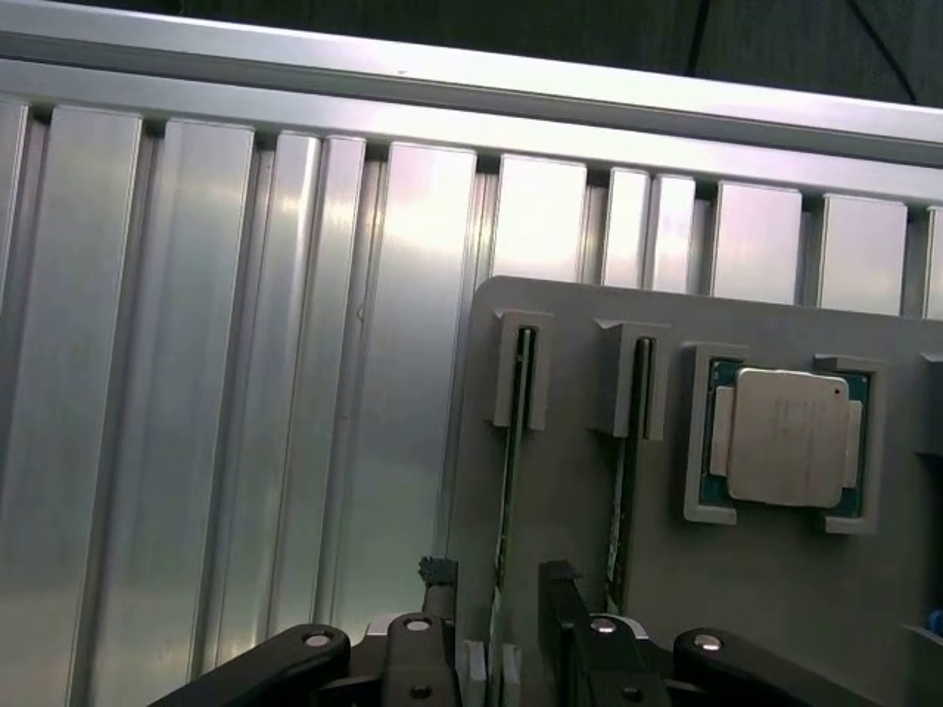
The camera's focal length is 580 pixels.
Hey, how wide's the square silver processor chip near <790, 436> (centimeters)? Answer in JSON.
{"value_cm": 3.7}
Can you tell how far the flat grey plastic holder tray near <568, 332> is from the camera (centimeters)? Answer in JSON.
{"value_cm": 19.9}
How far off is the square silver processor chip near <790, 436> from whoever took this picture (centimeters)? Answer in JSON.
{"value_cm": 18.5}
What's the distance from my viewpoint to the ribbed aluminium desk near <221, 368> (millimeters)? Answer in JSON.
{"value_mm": 200}
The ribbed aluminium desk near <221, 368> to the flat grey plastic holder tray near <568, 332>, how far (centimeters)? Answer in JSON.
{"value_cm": 12.0}
